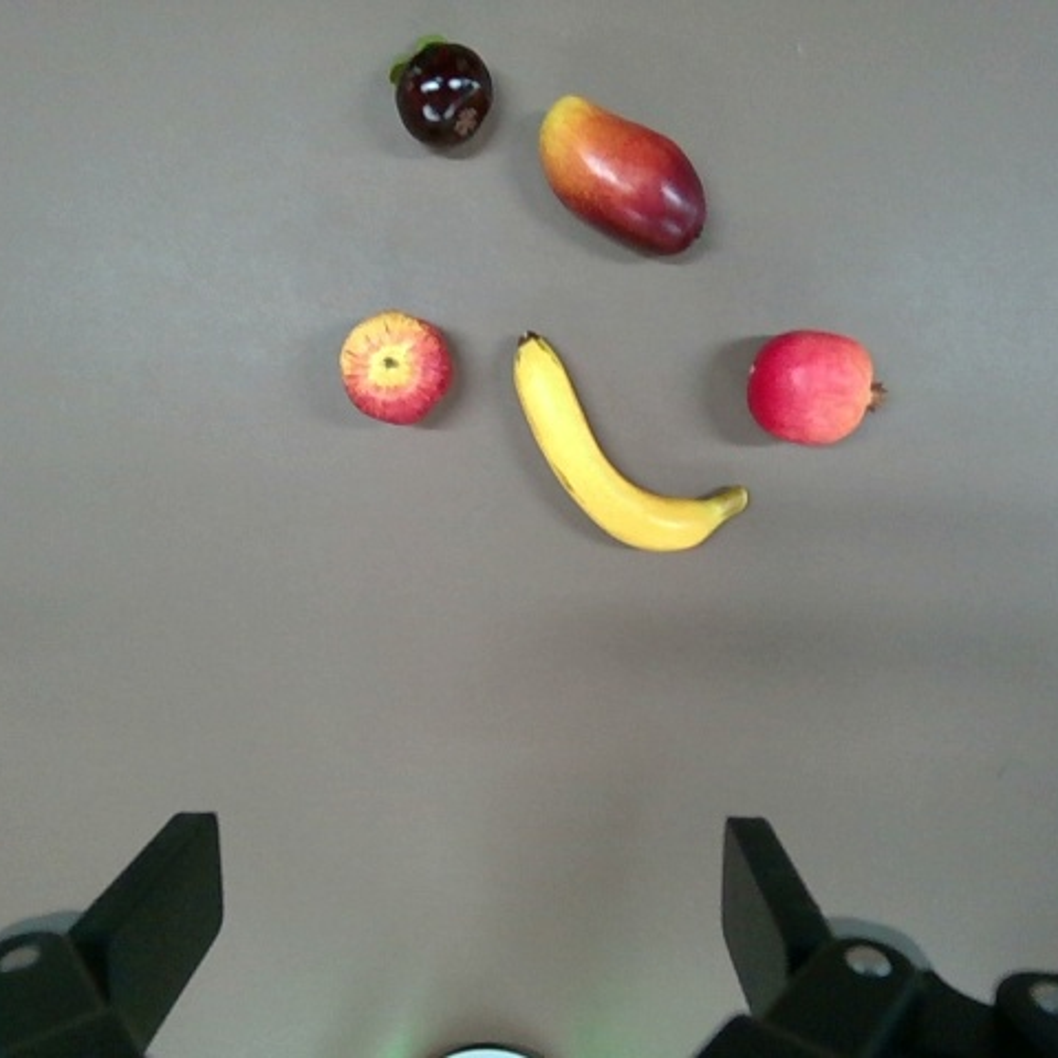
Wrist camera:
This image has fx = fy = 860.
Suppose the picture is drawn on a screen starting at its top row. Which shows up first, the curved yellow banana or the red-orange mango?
The red-orange mango
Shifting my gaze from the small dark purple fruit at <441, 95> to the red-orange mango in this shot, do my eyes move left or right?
Right
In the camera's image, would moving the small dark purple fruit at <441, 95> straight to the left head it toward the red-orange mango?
No
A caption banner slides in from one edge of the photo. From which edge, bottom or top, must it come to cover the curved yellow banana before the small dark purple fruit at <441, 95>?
Bottom
